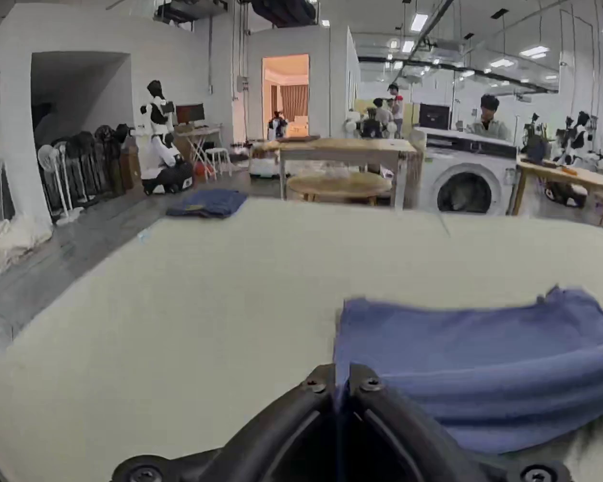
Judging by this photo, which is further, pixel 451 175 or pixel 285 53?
pixel 285 53

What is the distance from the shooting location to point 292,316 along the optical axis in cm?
48.5

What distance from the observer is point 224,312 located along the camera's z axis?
492 millimetres

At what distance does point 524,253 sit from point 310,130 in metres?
6.122

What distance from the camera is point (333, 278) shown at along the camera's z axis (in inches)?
23.15

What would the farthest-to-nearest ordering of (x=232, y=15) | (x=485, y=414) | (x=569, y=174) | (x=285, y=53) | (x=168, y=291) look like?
(x=285, y=53) → (x=232, y=15) → (x=569, y=174) → (x=168, y=291) → (x=485, y=414)

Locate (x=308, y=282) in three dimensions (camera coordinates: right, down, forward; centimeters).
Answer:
(1.5, 8.9, 57.9)

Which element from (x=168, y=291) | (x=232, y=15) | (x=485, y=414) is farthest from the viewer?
(x=232, y=15)

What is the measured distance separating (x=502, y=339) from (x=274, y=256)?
53.4cm

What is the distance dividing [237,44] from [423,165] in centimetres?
587.8

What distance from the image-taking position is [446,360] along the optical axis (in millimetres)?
354

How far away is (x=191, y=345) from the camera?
41.8 cm

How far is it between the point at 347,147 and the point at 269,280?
116.3cm

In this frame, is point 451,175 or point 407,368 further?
point 451,175

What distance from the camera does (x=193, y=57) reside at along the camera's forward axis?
4.875 meters

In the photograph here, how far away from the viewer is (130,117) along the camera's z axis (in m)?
3.884

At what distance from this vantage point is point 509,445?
15.2cm

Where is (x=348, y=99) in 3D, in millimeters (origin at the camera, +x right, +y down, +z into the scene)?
(1038, -3382, 5918)

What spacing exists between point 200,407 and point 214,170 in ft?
14.247

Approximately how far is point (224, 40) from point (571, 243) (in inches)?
263.37

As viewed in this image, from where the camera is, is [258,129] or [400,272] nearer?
[400,272]

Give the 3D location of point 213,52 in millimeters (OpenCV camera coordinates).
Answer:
(-2074, -4178, 5014)

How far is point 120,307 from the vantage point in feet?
1.625
